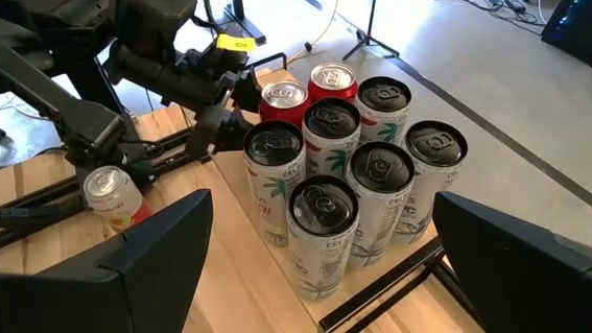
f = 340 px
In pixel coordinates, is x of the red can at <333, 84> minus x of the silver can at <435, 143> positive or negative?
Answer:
negative
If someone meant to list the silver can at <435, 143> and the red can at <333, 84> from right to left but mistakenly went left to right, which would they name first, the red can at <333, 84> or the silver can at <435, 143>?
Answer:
the red can
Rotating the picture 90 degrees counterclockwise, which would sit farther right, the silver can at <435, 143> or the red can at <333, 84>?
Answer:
the silver can
